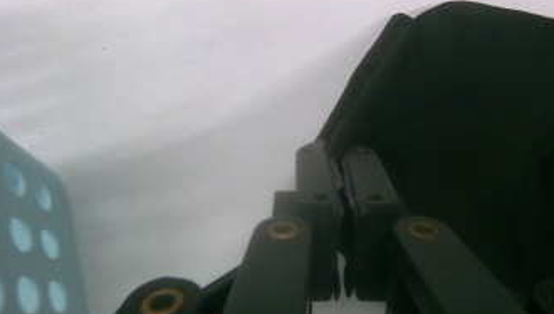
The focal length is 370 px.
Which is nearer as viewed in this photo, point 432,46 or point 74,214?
point 74,214

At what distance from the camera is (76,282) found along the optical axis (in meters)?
0.120

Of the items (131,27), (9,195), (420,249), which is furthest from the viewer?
(131,27)

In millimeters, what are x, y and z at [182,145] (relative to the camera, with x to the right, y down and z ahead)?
(-38, -5, 148)

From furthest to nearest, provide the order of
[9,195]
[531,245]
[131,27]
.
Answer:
[131,27], [531,245], [9,195]

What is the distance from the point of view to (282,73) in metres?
0.164

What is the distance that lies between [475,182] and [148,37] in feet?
0.508

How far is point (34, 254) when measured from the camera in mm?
97

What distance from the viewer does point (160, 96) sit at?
154 millimetres

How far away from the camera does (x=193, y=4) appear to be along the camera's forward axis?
172 millimetres

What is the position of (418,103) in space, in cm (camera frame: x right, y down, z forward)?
(6.4, -2.4, 16.0)

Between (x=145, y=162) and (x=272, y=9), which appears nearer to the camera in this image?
(x=145, y=162)

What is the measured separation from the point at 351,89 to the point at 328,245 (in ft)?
0.323

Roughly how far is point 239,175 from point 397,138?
0.067m

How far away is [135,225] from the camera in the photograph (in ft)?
0.445

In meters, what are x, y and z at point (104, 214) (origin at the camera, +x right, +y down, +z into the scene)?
(-0.062, 0.021, 0.136)

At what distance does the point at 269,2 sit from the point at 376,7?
0.055 m

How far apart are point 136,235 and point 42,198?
34 mm

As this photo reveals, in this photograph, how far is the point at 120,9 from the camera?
6.58 inches

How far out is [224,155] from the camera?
0.486ft

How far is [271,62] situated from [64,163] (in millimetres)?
93

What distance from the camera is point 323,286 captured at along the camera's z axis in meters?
0.080
